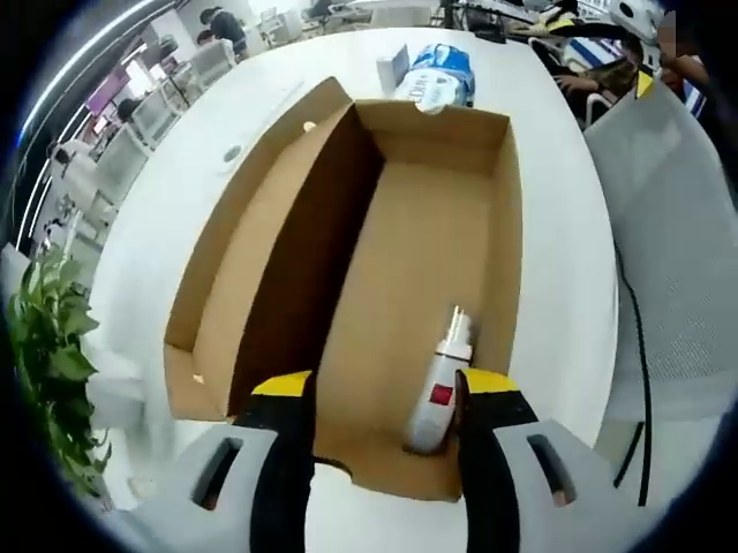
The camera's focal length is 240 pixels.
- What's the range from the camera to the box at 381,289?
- I'd say 0.221 m.
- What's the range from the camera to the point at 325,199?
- I'd say 0.197 m.
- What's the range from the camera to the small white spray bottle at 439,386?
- I'd say 0.159 m.
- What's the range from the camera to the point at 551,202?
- I'd say 0.229 m.
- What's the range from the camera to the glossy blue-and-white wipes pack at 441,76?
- I'd say 0.237 m.
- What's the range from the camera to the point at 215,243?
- I'd say 0.240 m.
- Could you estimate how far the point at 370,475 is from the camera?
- Somewhere near 0.102 m.
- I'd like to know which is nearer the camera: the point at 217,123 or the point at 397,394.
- It's the point at 397,394.
